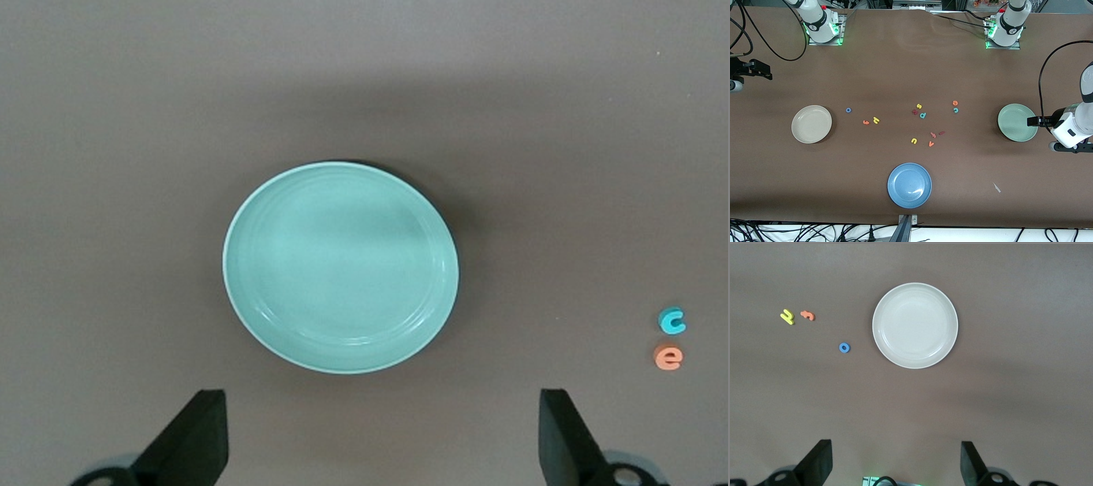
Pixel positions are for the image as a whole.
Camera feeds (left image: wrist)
Is the green plate seen at x=339, y=268 on the gripper's right or left side?
Left
What is the projected distance from the fingertips to the green plate seen at x=339, y=268 along the approach direction?
About 30 cm
